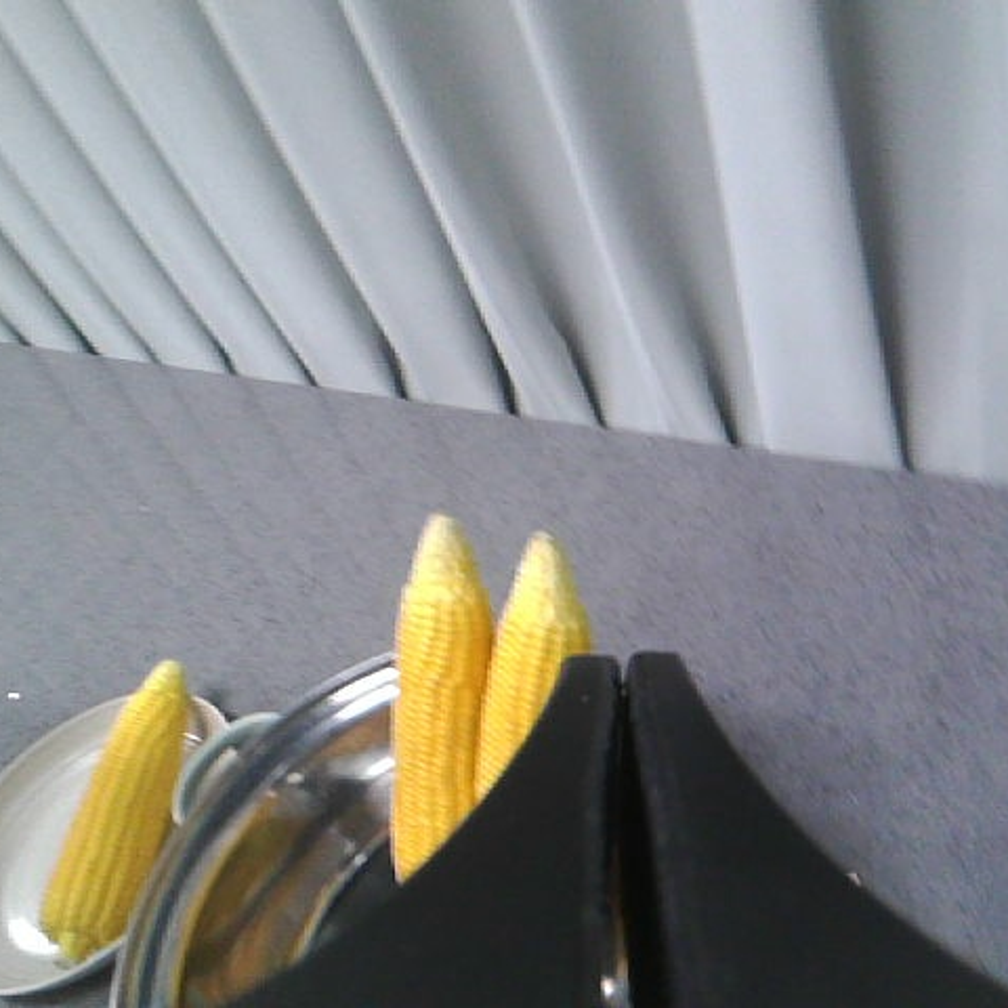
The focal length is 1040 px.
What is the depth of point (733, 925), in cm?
6.7
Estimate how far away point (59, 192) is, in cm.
96.1
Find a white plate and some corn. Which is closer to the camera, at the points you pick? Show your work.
White plate: pixel (9, 834), depth ~ 67.1 cm
Corn: pixel (116, 830), depth ~ 59.5 cm
Compare the depths: 59.5 < 67.1
Closer: corn
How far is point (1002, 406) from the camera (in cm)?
63.5
